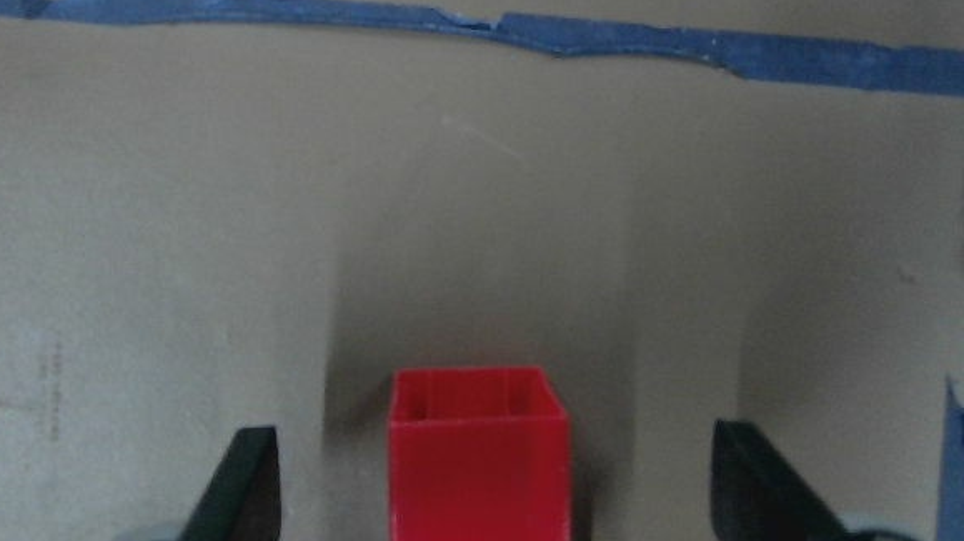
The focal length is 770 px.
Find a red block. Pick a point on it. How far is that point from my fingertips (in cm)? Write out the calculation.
Where the fingertips would meet: pixel (491, 446), depth ≈ 16.0 cm
Red block: pixel (482, 451), depth ≈ 13.1 cm
Ahead = object depth − fingertip depth = 13.1 − 16.0 = -2.9 cm
Right of the fingertips ≈ -0.4 cm
Down from the fingertips ≈ -0.9 cm
Straight-line distance = √(ahead² + right² + down²) = √((-2.9)² + (-0.4)² + (-0.9)²) = 3.1 cm
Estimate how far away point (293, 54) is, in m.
0.162
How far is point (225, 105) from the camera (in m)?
0.162
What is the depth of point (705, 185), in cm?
16.3
